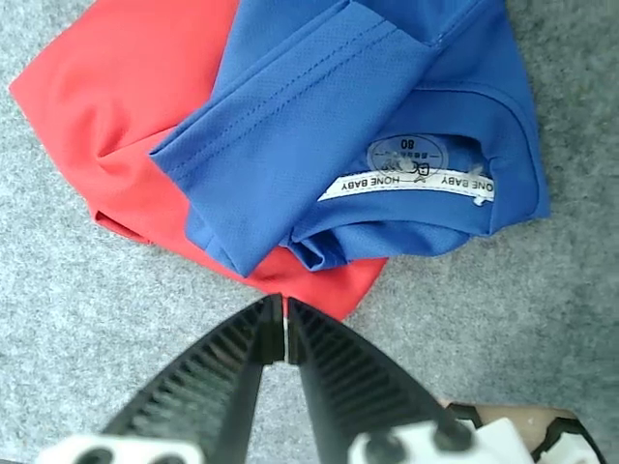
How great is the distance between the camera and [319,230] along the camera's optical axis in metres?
0.207

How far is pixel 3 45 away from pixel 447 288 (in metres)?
0.276

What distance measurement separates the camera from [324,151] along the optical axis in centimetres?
18.5

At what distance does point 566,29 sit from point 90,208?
0.796 feet

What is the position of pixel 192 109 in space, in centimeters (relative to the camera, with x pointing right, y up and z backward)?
(-5.2, 5.5, -19.6)

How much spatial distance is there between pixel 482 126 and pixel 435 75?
3.0cm

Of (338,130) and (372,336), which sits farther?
(372,336)

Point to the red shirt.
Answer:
(126, 107)

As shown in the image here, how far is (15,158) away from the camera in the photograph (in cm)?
25.4

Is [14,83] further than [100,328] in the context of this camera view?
No

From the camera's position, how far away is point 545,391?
0.748 ft

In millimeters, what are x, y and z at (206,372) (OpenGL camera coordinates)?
(-22, -31, -96)

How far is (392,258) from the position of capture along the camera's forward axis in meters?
0.228

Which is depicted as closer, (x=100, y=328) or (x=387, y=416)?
(x=387, y=416)

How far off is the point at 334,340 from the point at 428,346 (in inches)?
5.43

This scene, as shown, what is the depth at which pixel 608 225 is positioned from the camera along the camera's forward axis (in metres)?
0.210

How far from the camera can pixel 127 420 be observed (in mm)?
81

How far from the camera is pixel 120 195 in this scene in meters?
0.207
